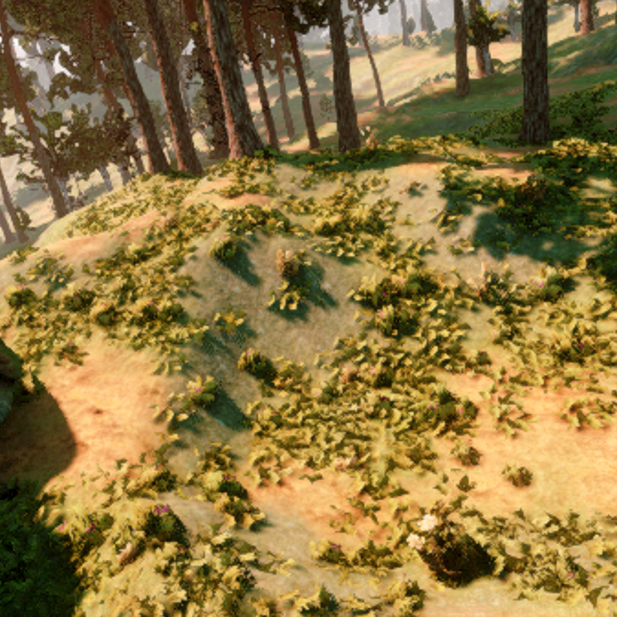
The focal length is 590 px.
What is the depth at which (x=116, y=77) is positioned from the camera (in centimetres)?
5274

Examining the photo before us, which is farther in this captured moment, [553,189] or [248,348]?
[553,189]

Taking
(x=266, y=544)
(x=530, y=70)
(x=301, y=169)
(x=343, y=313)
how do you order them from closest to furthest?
(x=266, y=544)
(x=343, y=313)
(x=301, y=169)
(x=530, y=70)

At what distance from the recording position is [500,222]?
13.8 meters

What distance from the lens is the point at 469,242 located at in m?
13.8

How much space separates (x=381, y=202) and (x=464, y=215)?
2247 mm

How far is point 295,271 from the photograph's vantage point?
13420 millimetres

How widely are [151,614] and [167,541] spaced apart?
0.98m

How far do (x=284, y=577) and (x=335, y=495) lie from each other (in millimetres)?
2396

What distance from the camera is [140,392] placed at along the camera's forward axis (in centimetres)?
1098

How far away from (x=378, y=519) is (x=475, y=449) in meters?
1.96

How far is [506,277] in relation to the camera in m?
13.1

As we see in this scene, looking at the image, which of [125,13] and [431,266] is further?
[125,13]

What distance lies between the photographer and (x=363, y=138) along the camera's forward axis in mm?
41557

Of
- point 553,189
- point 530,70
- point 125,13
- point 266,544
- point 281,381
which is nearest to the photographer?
point 266,544

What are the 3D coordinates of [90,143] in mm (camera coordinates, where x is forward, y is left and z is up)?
(54258, 21559, 16311)

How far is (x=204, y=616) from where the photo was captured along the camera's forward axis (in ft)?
21.5

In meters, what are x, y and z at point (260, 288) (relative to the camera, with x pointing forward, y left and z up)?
(13.49, 1.15, 0.52)

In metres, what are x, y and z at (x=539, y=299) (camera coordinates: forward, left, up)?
(12.66, -4.63, 0.28)

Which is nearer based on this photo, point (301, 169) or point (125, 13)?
point (301, 169)

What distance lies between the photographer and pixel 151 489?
8.90 m

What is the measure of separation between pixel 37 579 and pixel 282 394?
18.0 ft

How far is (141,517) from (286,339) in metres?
5.78
